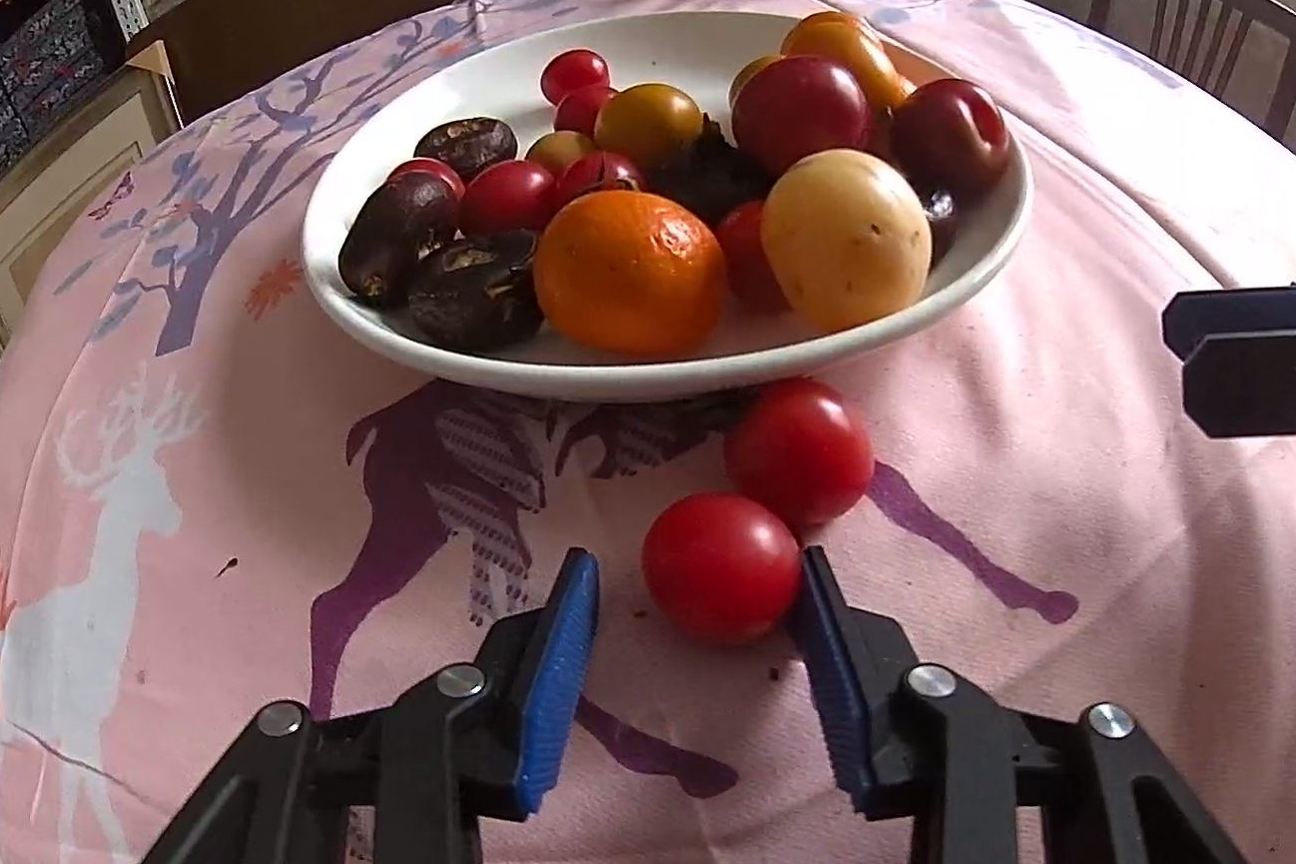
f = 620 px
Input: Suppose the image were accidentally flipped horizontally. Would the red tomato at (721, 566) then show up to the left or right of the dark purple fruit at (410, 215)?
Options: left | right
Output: left
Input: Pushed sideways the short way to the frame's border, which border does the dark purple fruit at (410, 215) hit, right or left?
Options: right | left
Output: left
